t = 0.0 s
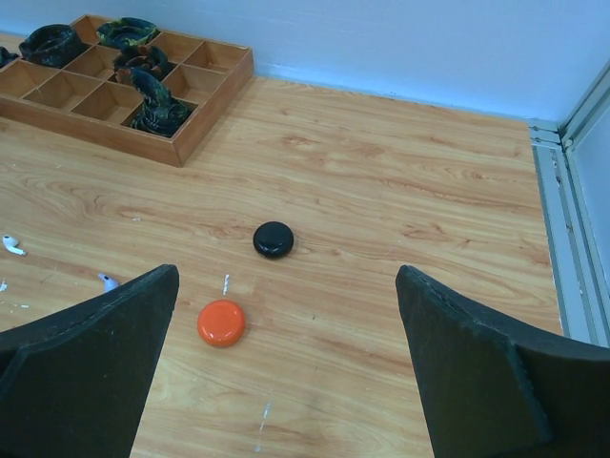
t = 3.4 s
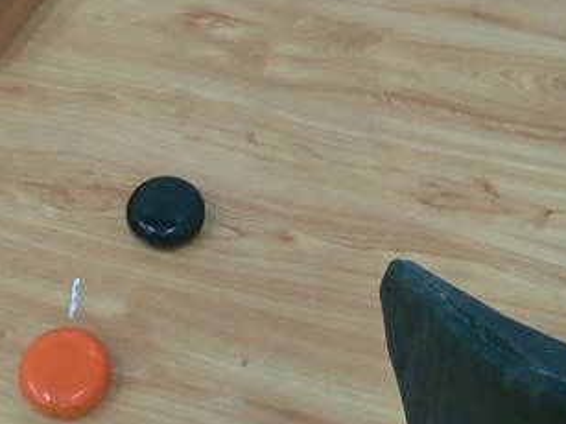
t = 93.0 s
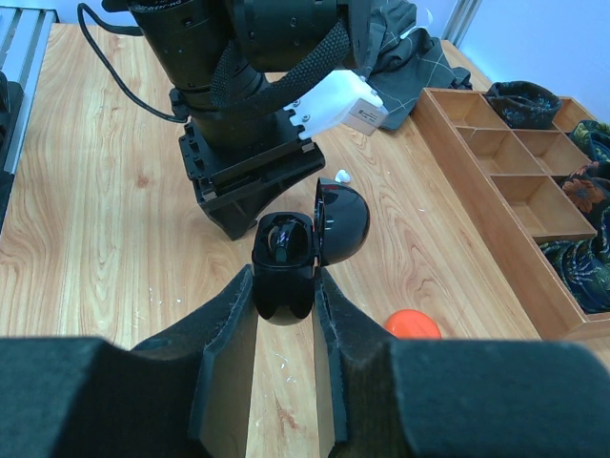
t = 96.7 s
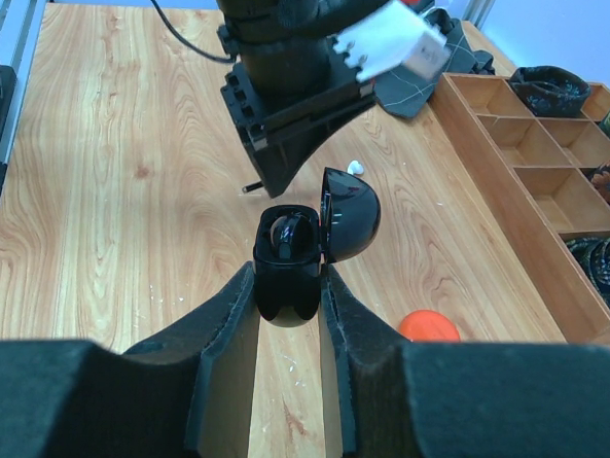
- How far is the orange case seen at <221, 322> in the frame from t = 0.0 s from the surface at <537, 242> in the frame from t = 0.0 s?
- about 40.6 centimeters
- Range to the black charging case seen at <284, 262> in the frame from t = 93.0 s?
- about 11.1 centimeters
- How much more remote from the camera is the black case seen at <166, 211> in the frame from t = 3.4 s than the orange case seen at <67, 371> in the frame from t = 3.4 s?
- about 6.4 centimeters
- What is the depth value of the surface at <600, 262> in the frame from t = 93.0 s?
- about 31.9 centimeters
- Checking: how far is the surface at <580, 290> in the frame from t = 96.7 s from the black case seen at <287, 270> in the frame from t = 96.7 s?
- about 32.2 centimeters
